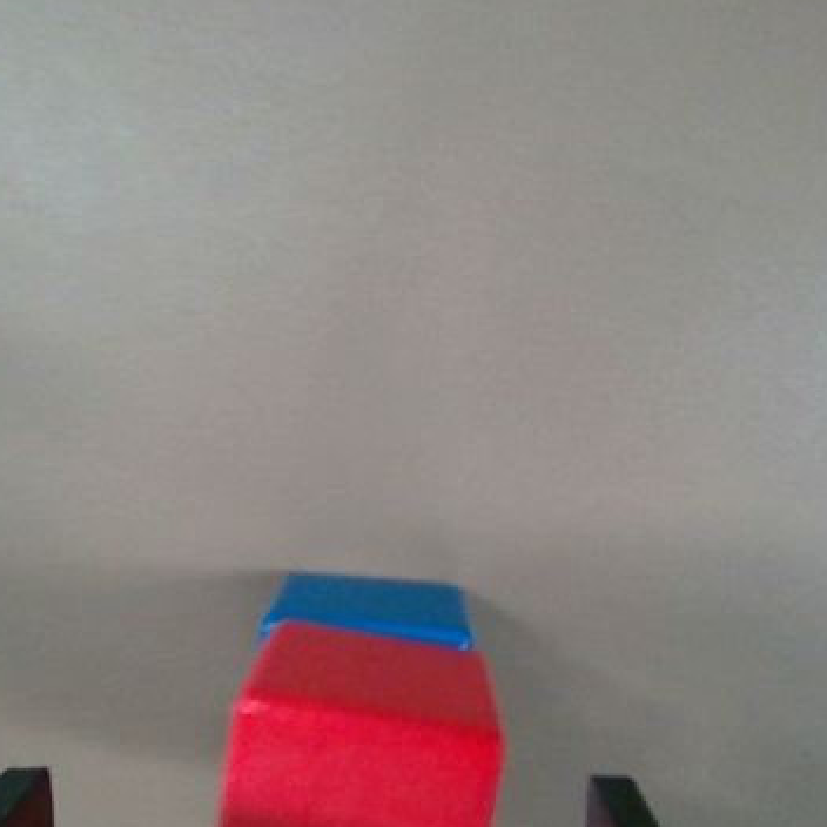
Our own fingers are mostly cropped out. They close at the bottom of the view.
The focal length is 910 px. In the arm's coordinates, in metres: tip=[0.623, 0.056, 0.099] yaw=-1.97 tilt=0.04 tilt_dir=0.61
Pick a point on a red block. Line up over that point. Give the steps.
Red block: pixel (353, 799)
Where the gripper would land: (329, 796)
Gap right in the image ≈ 0.005 m
Gap up in the image ≈ -0.001 m
Image right, in the arm's axes = (cos(yaw), sin(yaw)) = (cos(-1.97), sin(-1.97)) = (-0.389, -0.921)
Image up, in the arm's axes = (-sin(yaw), cos(yaw)) = (0.921, -0.389)
Move = gap right × image right + gap up × image up = 0.005 × (-0.389, -0.921) + (-0.001) × (0.921, -0.389) = (-0.003, -0.004) m
New position = tip + move = (0.623, 0.056) + (-0.003, -0.004) = (0.620, 0.052) m
Length of the move = √((-0.003)² + (-0.004)²) = 0.005 m
Lined up already (within 0.02 m)? 0.005 < 0.02, so yes
